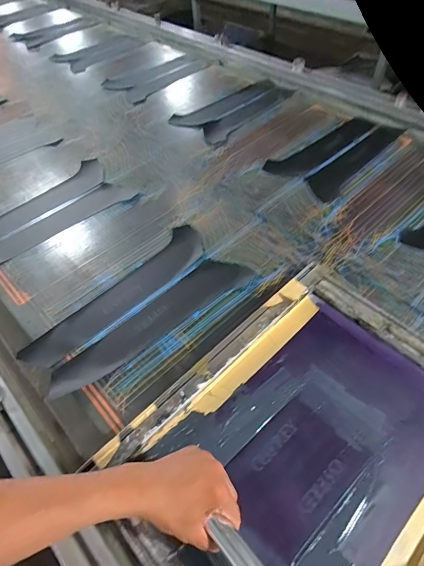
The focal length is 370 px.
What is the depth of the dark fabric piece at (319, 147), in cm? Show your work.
Opposite edges: (271, 174), (373, 124)
True size ≈ 32.3 cm
Size in the image = sqrt((373 - 271)^2 + (174 - 124)^2) = 114 px
Depth = focal length * true size / size in the image = 370 * 32.3 / 114 = 104.8 cm
